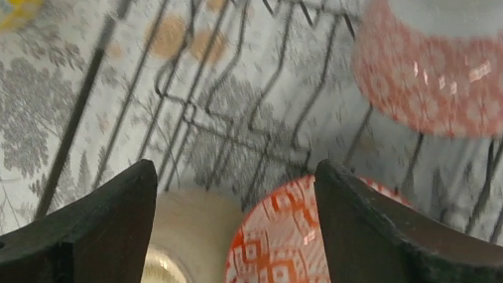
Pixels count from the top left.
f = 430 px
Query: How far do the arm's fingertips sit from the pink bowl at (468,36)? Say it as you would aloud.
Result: one hundred twenty-four millimetres
